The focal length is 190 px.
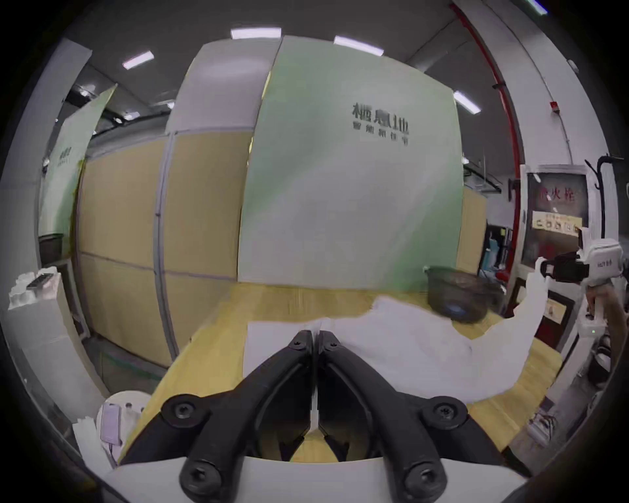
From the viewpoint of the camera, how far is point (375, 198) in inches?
30.13

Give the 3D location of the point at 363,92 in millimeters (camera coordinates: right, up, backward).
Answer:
(240, 787, -677)

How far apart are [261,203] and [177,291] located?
588mm

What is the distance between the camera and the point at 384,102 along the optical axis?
0.698 m

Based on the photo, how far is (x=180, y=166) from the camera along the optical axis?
630mm

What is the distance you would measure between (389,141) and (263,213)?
665mm

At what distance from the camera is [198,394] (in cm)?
21.6

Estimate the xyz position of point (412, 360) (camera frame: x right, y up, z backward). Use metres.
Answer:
(0.236, -0.262, -0.363)

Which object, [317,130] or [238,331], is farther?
[317,130]

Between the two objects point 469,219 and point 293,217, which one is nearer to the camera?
point 293,217

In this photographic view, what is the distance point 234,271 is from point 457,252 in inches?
46.01

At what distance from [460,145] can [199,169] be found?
4.622ft

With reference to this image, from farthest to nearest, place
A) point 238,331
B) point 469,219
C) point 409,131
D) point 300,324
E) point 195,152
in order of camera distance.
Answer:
point 469,219 → point 409,131 → point 195,152 → point 300,324 → point 238,331

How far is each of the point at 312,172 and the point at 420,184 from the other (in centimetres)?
53.4

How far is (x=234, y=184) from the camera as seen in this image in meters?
0.680

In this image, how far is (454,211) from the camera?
0.832m

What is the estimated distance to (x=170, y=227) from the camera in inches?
26.31

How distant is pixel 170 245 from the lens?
0.682 m

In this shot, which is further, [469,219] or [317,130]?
[469,219]

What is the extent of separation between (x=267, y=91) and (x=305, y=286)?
0.903m

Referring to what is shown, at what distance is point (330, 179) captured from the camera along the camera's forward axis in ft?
2.383

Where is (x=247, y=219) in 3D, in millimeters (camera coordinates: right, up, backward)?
(-270, 133, -706)

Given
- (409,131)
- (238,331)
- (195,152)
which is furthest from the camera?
(409,131)
